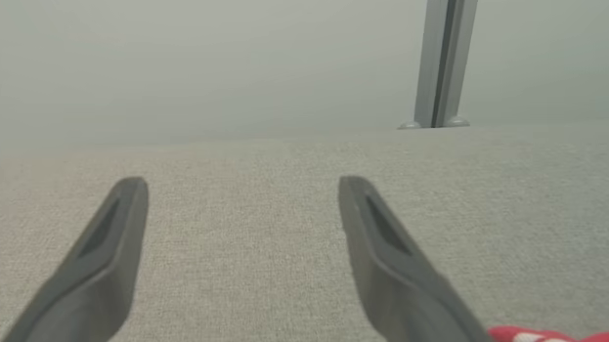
measured distance pixel x=187, y=208 to pixel x=457, y=257 (millimetres): 178
farthest of pixel x=187, y=208 and pixel x=457, y=257: pixel x=187, y=208
camera depth of pixel x=256, y=78 (millimetres): 688
pixel x=308, y=35 depth (from camera) (millimetres): 662
pixel x=244, y=198/pixel x=46, y=121 closer to camera: pixel x=244, y=198
pixel x=139, y=60 ↔ pixel x=244, y=198 distance (millimetres): 398
